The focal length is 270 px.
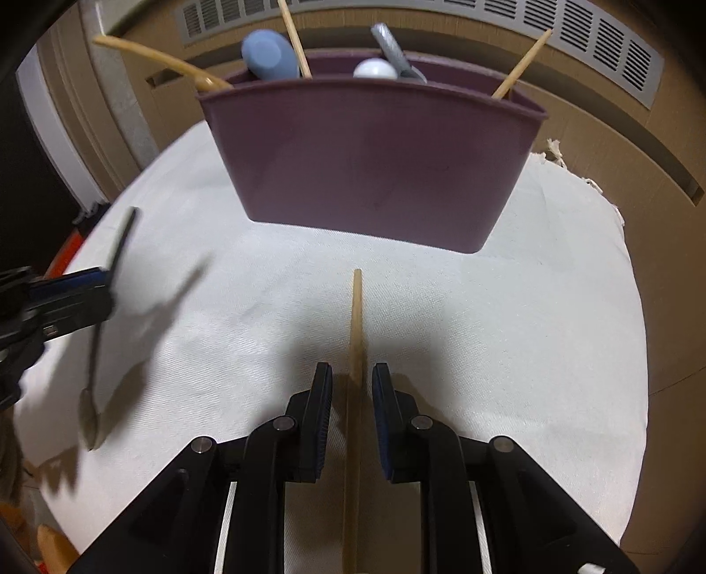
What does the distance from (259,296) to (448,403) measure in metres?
0.12

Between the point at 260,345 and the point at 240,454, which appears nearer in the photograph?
the point at 240,454

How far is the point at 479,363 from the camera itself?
0.13m

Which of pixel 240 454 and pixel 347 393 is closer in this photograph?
pixel 240 454

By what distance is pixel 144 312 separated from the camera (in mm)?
155

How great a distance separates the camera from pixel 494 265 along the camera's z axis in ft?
0.53

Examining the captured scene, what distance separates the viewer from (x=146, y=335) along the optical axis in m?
0.15

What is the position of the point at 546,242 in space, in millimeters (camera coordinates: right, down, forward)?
(154, -45, 170)

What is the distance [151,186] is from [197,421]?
27.3cm

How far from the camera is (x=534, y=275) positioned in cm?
15.7

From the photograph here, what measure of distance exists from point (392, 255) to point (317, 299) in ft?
0.18

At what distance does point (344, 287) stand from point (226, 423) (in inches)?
4.00

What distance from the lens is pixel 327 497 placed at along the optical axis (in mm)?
103

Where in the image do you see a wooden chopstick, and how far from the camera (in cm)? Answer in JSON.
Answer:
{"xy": [355, 335], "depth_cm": 14.3}

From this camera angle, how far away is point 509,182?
11.3 centimetres

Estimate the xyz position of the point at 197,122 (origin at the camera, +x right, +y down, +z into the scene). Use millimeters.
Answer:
(-266, -306, 339)

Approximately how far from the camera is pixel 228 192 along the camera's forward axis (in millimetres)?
208

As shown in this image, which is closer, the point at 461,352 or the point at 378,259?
the point at 461,352
